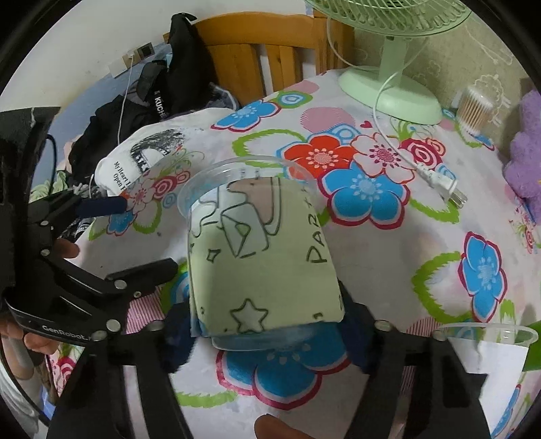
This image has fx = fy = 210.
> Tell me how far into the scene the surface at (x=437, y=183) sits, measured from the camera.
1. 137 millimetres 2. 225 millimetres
1
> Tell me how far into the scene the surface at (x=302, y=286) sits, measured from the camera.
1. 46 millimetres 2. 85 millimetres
2
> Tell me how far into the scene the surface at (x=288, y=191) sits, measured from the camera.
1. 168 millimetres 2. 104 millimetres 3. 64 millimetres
2
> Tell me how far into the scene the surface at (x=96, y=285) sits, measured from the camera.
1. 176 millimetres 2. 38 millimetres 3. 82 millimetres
3
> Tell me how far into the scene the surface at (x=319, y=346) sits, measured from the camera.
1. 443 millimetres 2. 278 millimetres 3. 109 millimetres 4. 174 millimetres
3
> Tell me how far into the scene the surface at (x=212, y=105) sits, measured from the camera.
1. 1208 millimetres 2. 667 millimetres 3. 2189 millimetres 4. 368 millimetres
2
